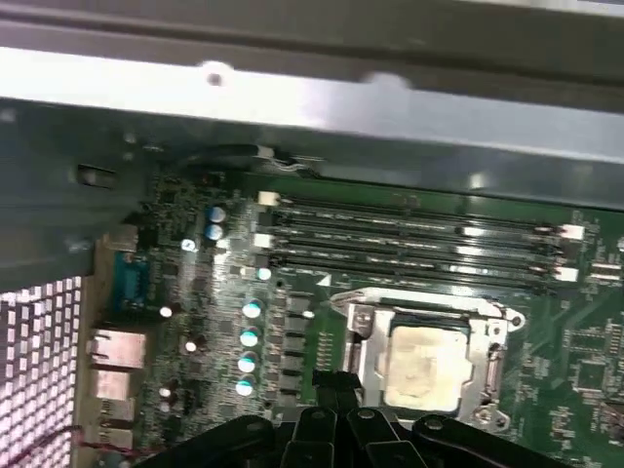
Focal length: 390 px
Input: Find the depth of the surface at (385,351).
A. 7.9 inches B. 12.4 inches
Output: A
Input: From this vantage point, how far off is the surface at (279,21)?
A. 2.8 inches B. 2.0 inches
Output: B
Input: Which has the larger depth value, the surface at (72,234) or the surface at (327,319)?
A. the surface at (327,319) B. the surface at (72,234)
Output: A
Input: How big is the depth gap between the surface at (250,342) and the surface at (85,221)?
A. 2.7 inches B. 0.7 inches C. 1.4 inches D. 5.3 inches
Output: A
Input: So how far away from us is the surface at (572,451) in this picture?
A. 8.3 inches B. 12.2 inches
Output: A
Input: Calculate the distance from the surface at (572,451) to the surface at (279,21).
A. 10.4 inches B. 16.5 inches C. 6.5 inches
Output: A
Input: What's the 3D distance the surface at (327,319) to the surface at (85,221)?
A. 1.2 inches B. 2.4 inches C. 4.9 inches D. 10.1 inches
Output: C
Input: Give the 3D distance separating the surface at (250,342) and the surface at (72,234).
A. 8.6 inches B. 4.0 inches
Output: B
